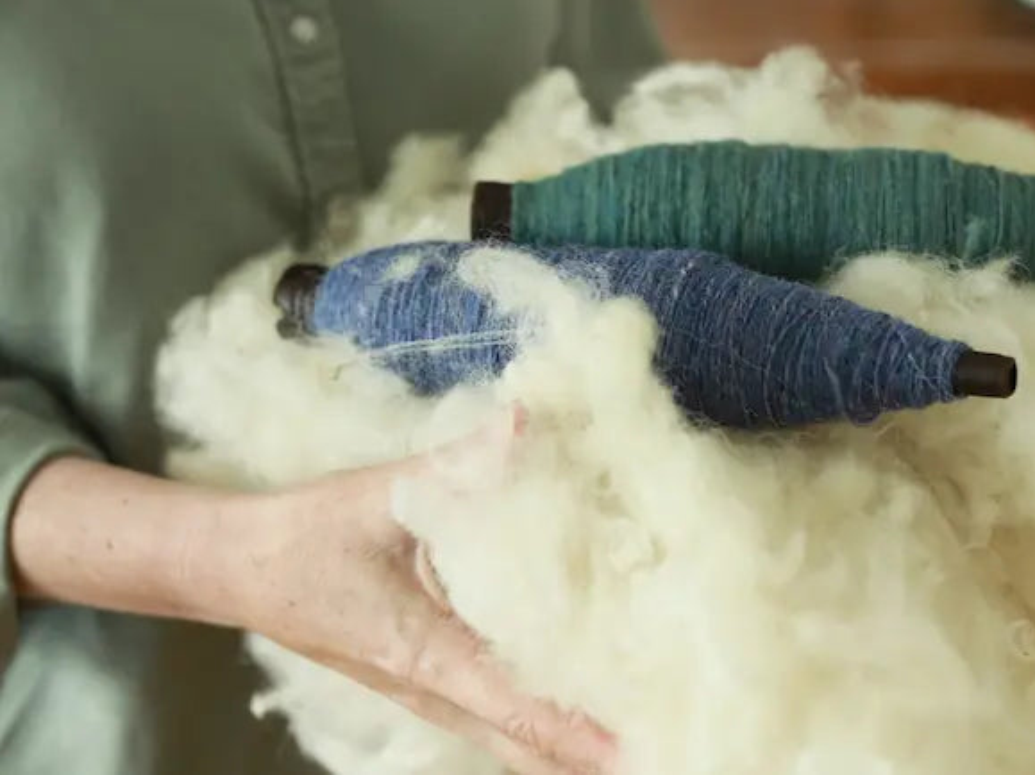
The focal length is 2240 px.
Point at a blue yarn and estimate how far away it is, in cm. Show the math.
Pixel: (696, 316)
Edges: (320, 295), (953, 370)
Span in pixels = sqrt((953 - 320)^2 + (370 - 295)^2) = 637 px
True span: about 20.6 cm
Distance = focal length * true span / span in pixels = 2240 * 20.6 / 637 = 72.4 cm
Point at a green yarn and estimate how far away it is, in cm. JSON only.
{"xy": [844, 211], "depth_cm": 79.6}
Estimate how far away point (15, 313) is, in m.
0.874
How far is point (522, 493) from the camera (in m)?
0.697
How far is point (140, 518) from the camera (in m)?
0.836
